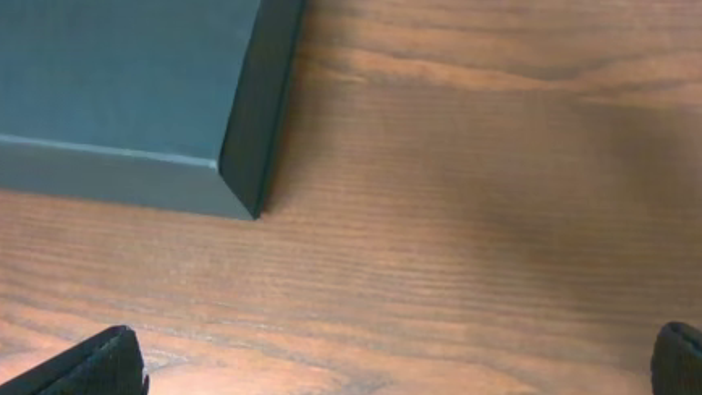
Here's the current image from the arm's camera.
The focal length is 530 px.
Input: Robot self-check: advance 330 mm in gripper direction; still short of the box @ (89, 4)? Write 1 for yes and 0 for no.
Output: 0
Input: L/R offset to the box from the tips? Give it in mm.
Output: 144 mm to the left, more or less.
